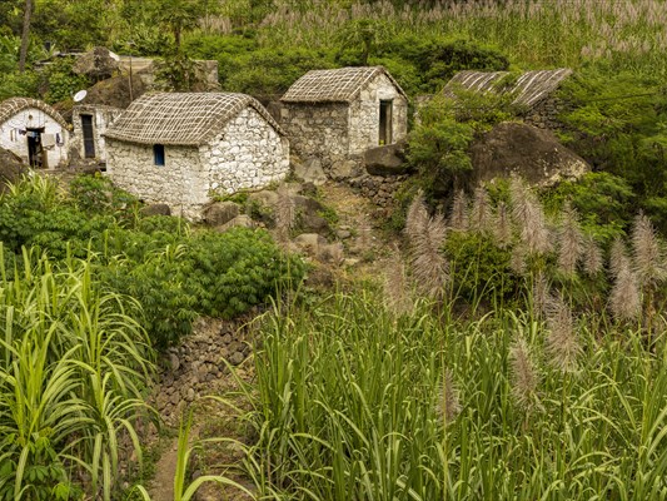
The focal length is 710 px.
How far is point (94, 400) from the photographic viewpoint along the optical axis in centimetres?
631

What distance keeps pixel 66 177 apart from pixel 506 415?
15.9 metres

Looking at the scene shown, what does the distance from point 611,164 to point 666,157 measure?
1.42 m

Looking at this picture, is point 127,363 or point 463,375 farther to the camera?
point 127,363

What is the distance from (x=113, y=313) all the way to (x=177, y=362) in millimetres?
2103

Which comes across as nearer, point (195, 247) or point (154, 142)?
point (195, 247)

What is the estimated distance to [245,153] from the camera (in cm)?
1723

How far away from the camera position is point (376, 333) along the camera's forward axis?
6.65m

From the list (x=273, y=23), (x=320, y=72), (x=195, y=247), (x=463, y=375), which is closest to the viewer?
(x=463, y=375)

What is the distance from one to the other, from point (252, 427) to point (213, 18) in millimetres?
30130

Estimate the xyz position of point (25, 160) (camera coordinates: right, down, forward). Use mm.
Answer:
(-9132, -2654, 20865)

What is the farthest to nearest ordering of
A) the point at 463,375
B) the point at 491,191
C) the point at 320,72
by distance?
the point at 320,72, the point at 491,191, the point at 463,375

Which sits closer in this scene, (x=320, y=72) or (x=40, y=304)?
(x=40, y=304)

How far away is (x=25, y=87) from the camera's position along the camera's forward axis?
1038 inches

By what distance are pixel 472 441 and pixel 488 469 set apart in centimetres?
48

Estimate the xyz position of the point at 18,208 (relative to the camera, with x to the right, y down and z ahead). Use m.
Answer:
(-5.02, -0.67, 11.19)

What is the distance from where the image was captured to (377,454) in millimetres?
5053

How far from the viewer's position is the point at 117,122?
18533 mm

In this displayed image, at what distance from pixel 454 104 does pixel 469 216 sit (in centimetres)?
937

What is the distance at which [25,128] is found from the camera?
20663mm

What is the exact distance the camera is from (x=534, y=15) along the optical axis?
950 inches

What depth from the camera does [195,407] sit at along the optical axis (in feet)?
28.1

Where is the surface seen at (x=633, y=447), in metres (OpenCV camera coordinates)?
(2.08, 1.36, 4.90)
